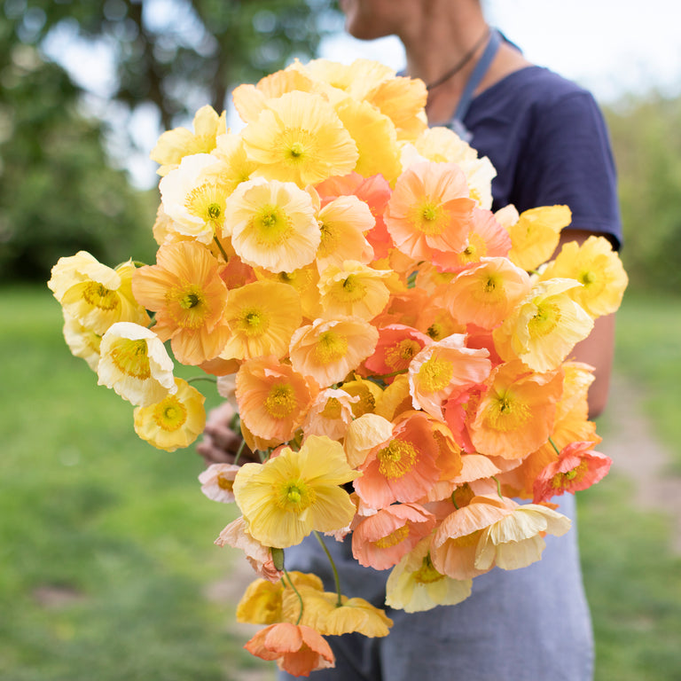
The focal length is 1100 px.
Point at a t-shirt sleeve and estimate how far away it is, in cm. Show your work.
Location: (570, 165)
Endpoints: (552, 103), (614, 246)
Span in pixels = √((614 − 552)² + (246 − 103)²) = 156 px
Real span ≈ 17.2 cm
Distance = focal length × real span ÷ span in pixels = 1100 × 17.2 ÷ 156 = 121.3 cm
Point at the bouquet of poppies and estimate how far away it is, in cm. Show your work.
Location: (355, 343)
Endpoints: (235, 90), (470, 587)
Span in pixels = √((470 − 235)² + (587 − 90)²) = 550 px
Real span ≈ 44.1 cm
Distance = focal length × real span ÷ span in pixels = 1100 × 44.1 ÷ 550 = 88.2 cm
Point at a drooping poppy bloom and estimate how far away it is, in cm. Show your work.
Location: (185, 300)
Endpoints: (168, 244), (204, 361)
Span in pixels = √((204 − 168)² + (361 − 244)²) = 122 px
Real span ≈ 9.6 cm
Distance = focal length × real span ÷ span in pixels = 1100 × 9.6 ÷ 122 = 86.6 cm
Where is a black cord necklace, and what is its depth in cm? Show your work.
Location: (459, 63)
Endpoints: (428, 91), (489, 32)
Span in pixels = √((489 − 428)² + (91 − 32)²) = 85 px
Real span ≈ 10.7 cm
Distance = focal length × real span ÷ span in pixels = 1100 × 10.7 ÷ 85 = 138.5 cm
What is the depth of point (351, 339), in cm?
86.1
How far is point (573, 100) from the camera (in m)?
1.22
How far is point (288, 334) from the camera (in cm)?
86.5
